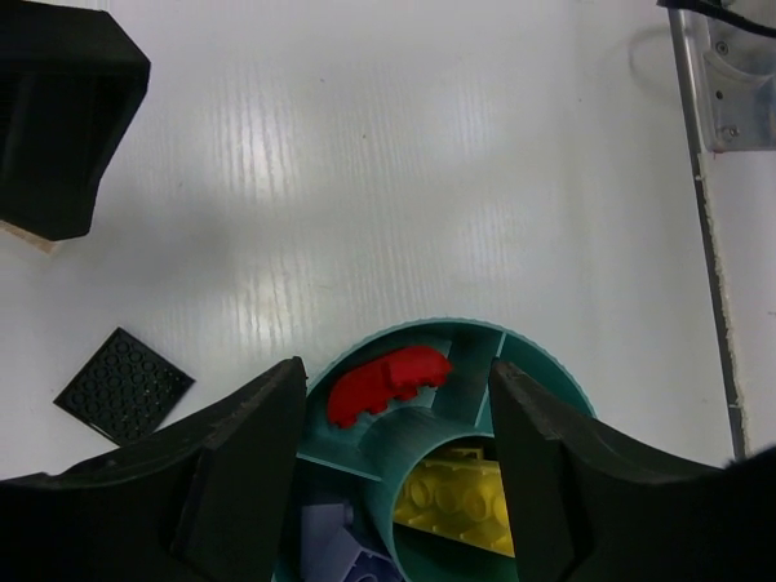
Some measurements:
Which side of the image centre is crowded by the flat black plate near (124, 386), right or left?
left
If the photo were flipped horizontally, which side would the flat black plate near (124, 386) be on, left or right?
right
